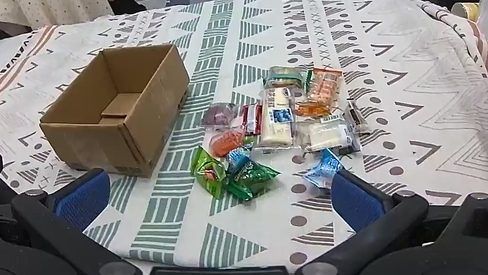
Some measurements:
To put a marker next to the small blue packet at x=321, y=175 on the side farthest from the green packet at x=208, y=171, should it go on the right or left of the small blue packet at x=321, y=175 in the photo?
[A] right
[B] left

A

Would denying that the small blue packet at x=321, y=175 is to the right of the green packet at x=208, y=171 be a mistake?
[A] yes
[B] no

A

